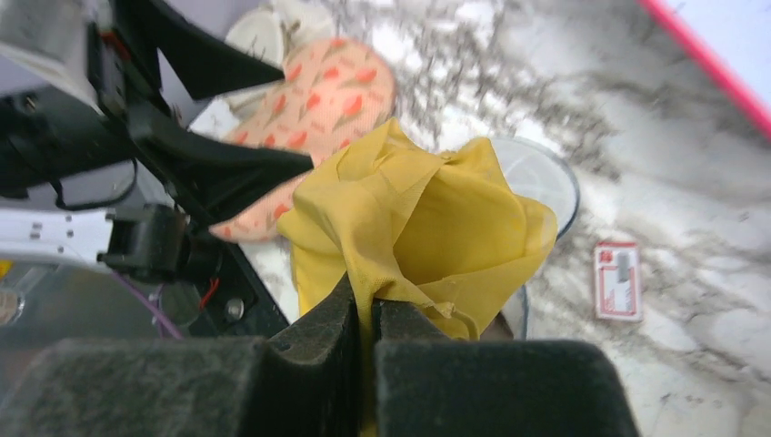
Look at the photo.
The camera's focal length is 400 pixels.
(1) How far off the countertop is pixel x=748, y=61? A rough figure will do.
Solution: 17 cm
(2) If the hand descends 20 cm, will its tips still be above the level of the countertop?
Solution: Yes
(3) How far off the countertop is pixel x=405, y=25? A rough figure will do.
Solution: 0 cm
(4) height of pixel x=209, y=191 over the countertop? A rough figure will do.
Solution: 25 cm
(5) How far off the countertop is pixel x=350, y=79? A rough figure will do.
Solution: 5 cm
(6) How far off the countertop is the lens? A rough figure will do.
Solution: 43 cm
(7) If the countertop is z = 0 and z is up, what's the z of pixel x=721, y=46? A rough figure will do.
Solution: 17 cm
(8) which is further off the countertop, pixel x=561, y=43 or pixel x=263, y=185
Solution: Pixel x=263, y=185
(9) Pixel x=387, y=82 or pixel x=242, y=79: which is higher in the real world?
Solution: Pixel x=242, y=79
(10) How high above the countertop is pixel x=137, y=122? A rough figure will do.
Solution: 32 cm
